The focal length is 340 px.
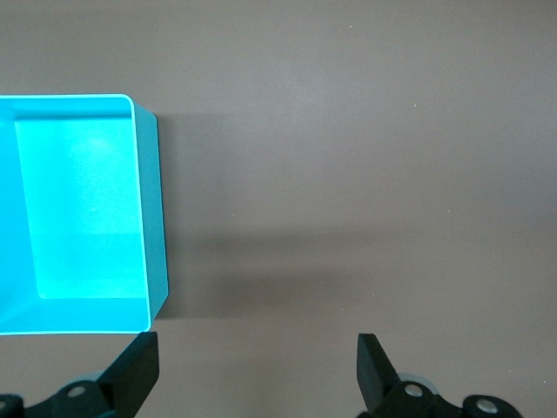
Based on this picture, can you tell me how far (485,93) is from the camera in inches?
19.93

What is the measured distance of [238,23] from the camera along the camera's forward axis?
0.492 m

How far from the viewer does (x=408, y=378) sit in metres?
0.587

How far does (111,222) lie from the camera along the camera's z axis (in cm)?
54.6

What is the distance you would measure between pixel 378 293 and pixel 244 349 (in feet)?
0.814

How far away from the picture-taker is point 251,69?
0.503 metres

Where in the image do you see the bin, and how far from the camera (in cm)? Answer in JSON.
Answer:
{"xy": [150, 218], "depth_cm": 47.8}

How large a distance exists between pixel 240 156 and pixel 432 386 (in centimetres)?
51.6

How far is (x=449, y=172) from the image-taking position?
0.527 meters

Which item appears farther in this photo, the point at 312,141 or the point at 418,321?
the point at 418,321

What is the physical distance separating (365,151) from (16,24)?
551 millimetres

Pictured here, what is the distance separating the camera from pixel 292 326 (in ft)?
1.886

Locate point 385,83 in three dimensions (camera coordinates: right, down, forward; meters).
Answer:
(0.158, -0.195, 0.505)

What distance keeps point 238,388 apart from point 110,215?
0.372 metres

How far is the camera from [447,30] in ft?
1.611

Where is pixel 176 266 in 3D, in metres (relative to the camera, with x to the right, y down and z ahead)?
(-0.174, 0.088, 0.557)

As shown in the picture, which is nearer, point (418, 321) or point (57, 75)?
point (57, 75)
